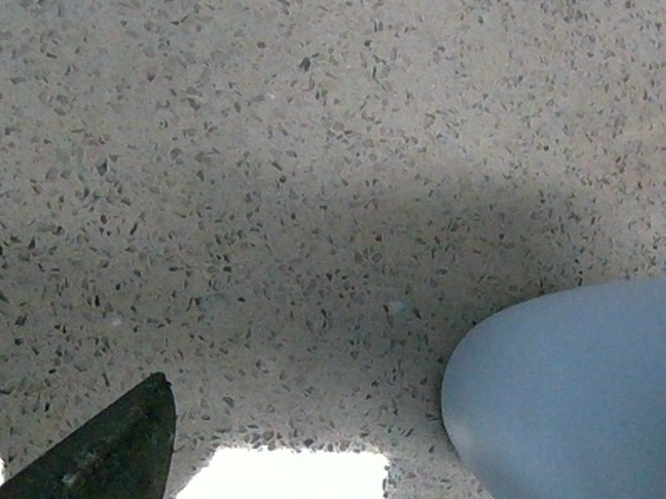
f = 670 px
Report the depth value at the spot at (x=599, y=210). Depth: 21.8 centimeters.
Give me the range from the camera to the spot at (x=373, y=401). 19.0 centimeters.
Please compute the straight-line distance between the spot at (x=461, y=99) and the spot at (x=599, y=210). Just about 6.1 centimeters.
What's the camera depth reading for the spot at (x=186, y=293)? Depth: 17.7 centimeters.
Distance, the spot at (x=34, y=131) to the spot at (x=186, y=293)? The distance is about 5.4 centimeters.
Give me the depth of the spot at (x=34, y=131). I'd say 17.0 centimeters.
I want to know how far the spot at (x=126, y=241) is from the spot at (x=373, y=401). About 8.0 centimeters.
